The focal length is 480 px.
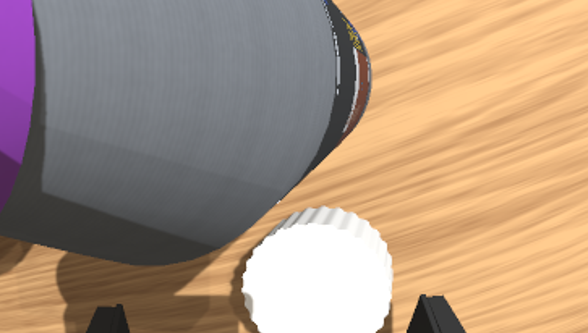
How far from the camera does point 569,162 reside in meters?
0.140

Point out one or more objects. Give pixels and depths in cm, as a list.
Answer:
- cap (319, 283): 14.4 cm

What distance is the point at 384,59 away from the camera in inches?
5.84

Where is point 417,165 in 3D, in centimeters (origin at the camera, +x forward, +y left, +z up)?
(15.2, -4.0, 0.0)

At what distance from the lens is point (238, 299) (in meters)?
0.174

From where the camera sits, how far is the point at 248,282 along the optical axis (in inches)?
5.89

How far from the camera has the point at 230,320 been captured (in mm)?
177

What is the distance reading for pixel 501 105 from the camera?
0.143 meters

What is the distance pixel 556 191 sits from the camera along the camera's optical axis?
0.143m

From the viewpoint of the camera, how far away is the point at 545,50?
5.36 inches
